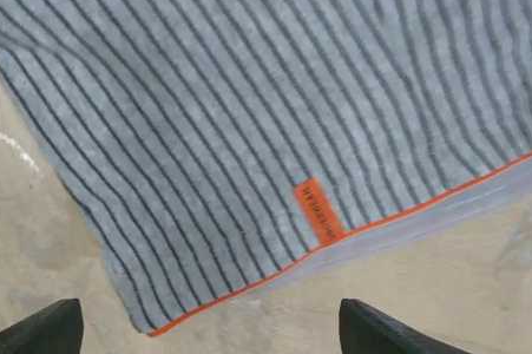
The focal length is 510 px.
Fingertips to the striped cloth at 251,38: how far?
Looks like 8.4 centimetres.

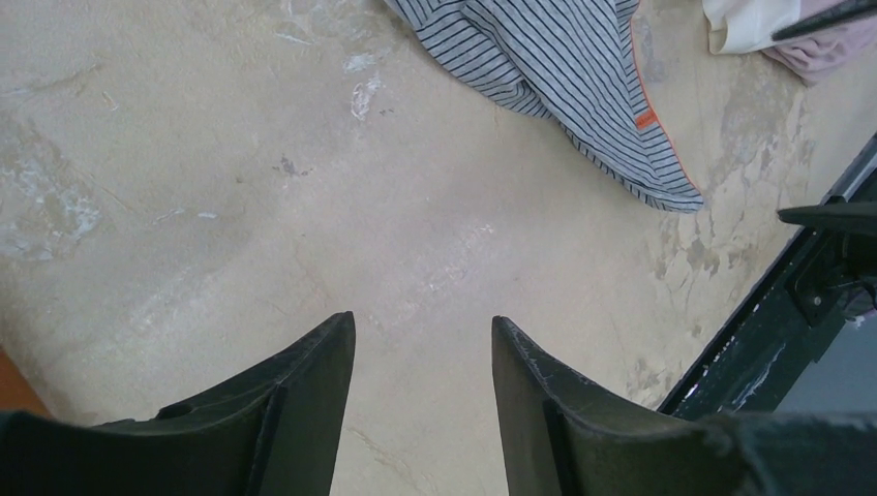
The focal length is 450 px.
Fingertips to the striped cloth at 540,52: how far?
Looks like 21.4 centimetres.

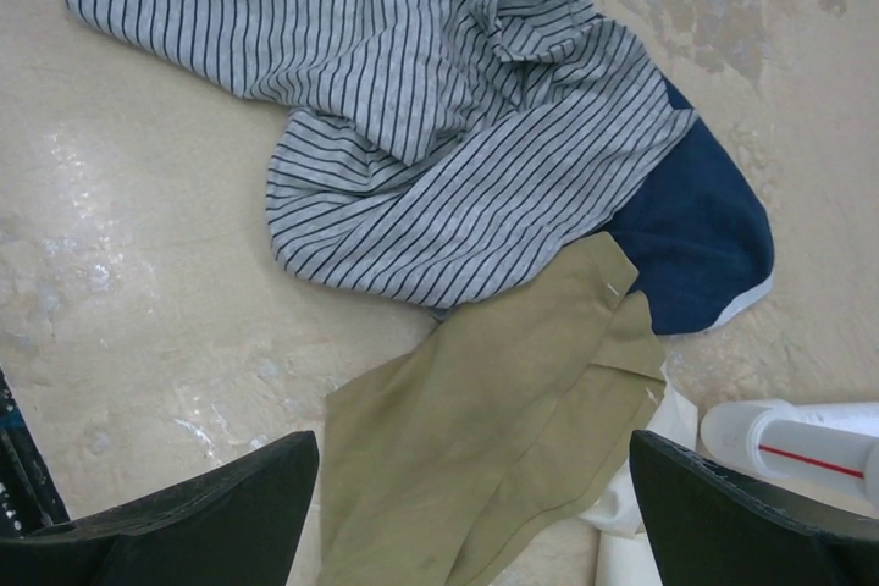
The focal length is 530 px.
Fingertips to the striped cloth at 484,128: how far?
Looks like 17.1 centimetres.

